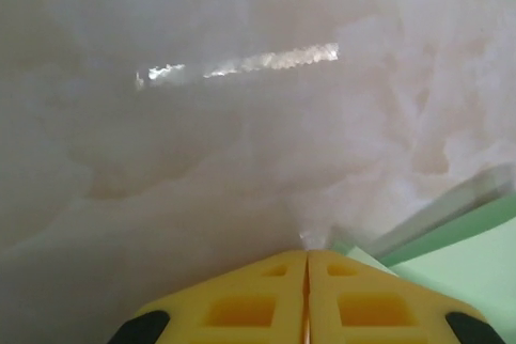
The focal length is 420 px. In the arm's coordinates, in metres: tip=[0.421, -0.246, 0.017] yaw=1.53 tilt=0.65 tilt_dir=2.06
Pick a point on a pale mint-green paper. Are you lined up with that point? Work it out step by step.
Pale mint-green paper: pixel (477, 260)
Spot straight below the gripper: (306, 268)
Offset right in the picture ≈ 0.052 m
Offset up in the picture ≈ -0.010 m
Picture right, in the arm's axes = (cos(yaw), sin(yaw)) = (cos(1.53), sin(1.53)) = (0.041, 0.999)
Picture up, in the arm's axes = (-sin(yaw), cos(yaw)) = (-0.999, 0.041)
Move = offset right * picture right + offset up * picture up = 0.052 * (0.041, 0.999) + (-0.010) * (-0.999, 0.041) = (0.012, 0.052) m
New position = tip + move = (0.421, -0.246) + (0.012, 0.052) = (0.433, -0.194) m
Distance to move = sqrt(0.012^2 + 0.052^2) = 0.053 m
Lined up (within 0.02 m)? 0.053 >= 0.02, so no
